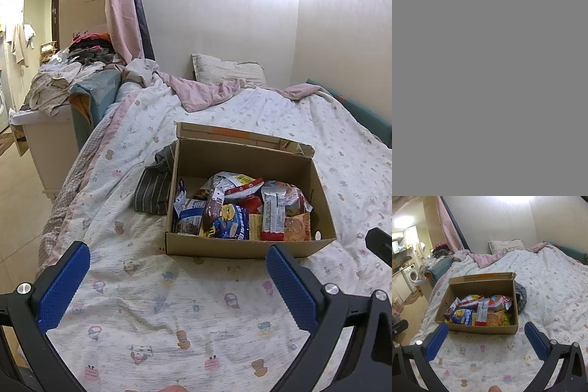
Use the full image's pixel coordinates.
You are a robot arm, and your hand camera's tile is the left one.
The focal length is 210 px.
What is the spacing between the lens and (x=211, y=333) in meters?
0.24

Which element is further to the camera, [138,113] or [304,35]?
[304,35]

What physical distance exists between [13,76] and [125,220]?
9.939ft

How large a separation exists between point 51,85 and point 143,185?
65.7 cm

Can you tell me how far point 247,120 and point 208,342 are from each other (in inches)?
29.67

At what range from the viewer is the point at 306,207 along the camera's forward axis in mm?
352

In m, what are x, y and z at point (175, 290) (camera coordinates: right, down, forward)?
(-0.028, 0.141, 0.284)

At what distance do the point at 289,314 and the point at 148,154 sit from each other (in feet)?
1.66

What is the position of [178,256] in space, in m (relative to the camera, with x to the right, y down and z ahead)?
(-0.028, 0.100, 0.332)

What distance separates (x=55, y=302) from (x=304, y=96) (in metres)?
1.49

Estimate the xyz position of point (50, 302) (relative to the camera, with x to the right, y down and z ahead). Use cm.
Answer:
(-5.4, 4.2, 5.7)

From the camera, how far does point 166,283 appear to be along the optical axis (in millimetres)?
289

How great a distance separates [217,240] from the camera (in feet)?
0.89

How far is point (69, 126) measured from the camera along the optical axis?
65.5 centimetres

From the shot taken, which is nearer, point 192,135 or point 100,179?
point 100,179

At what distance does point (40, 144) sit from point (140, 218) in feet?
2.31

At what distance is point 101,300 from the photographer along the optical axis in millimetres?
254

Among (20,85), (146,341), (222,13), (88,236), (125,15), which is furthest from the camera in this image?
(20,85)

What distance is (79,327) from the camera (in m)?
0.21

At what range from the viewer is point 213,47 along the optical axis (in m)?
1.41

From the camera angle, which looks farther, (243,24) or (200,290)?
(243,24)

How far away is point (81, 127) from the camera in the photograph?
503mm

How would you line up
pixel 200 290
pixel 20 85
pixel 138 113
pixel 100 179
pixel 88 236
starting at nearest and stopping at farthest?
pixel 200 290 → pixel 88 236 → pixel 100 179 → pixel 138 113 → pixel 20 85
